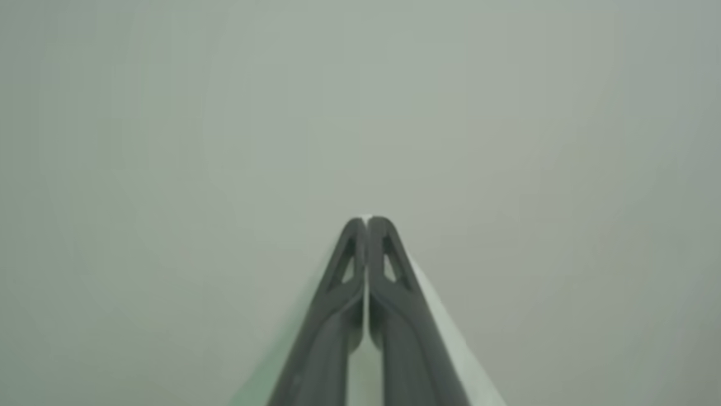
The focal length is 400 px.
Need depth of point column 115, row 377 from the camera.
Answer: About 390 mm
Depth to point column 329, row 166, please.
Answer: About 420 mm
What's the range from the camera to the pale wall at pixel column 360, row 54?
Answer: About 408 mm
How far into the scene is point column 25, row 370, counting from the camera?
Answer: About 366 mm
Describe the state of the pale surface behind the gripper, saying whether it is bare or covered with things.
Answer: The pale surface is bare, with nothing on it.
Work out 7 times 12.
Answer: It's 84
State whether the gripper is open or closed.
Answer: Closed
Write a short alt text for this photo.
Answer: A dark grey two-fingered gripper points towards a plain, pale grey-green background.
